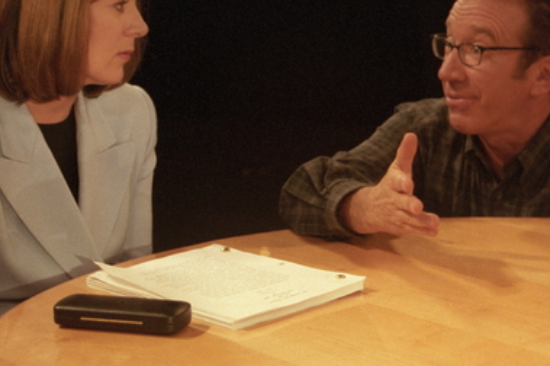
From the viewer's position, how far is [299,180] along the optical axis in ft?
5.32

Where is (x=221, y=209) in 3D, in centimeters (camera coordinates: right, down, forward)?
(-10, 5, 173)

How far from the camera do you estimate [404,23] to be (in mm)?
1635

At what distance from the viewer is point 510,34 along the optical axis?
1.73m

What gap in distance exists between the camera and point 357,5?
1.61 meters

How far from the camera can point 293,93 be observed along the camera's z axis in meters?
1.66

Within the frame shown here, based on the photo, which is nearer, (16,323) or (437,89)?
(16,323)

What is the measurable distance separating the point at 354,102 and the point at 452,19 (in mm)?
237

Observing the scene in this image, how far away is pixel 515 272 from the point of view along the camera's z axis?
1.37 meters

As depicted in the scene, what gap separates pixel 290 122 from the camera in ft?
5.49

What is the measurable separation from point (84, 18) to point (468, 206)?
85cm

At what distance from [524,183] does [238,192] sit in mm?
578

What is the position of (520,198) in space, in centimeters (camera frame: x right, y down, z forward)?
(49, 3, 180)

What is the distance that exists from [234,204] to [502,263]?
541 mm

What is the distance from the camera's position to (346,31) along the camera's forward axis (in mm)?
1625

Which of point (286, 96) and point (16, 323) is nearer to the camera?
point (16, 323)

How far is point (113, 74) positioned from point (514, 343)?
0.88 m

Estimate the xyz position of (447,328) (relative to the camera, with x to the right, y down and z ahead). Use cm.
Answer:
(22, 19, 115)

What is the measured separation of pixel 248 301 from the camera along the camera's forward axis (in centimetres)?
121

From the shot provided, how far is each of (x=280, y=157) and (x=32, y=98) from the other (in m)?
0.45

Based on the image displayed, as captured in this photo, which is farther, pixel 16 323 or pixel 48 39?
pixel 48 39
